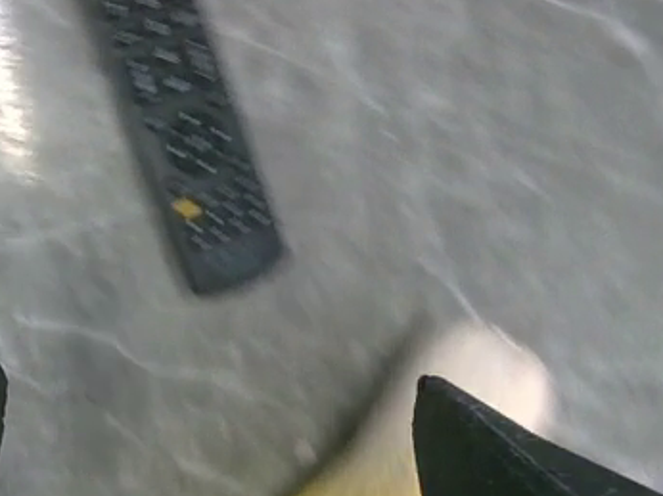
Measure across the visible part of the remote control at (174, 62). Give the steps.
True size ≈ 4.6 cm
Edge pixels: (113, 84), (214, 48)
Size in pixels = √((214 − 113)² + (84 − 48)²) = 107 px
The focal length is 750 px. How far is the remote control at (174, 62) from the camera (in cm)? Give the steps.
Depth = focal length × true size ÷ size in pixels = 750 × 4.6 ÷ 107 = 32.2 cm
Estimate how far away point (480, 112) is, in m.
0.399
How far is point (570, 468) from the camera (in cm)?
9.7
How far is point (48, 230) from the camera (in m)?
0.325
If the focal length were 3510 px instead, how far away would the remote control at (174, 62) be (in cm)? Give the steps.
Depth = focal length × true size ÷ size in pixels = 3510 × 4.6 ÷ 107 = 150.9 cm
